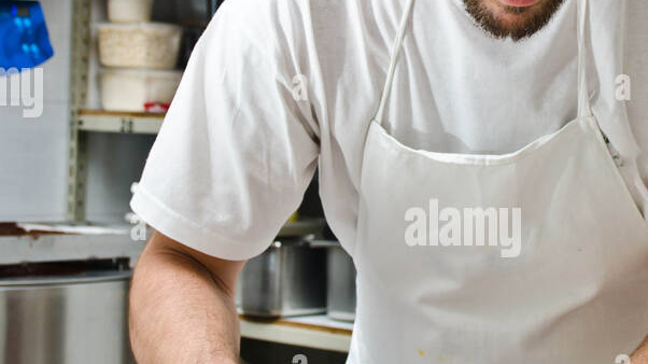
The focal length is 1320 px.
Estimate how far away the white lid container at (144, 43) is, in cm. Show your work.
Edge pixels: (96, 44), (180, 47)
Actual span ≈ 20.8 cm
Span in pixels = √((180 − 96)² + (47 − 44)²) = 84 px
Depth = focal length × actual span / span in pixels = 1320 × 20.8 / 84 = 326.9 cm
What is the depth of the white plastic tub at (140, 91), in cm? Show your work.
Edge pixels: (100, 87), (177, 88)
Actual span ≈ 19.1 cm
Span in pixels = √((177 − 100)² + (88 − 87)²) = 77 px
Depth = focal length × actual span / span in pixels = 1320 × 19.1 / 77 = 327.4 cm
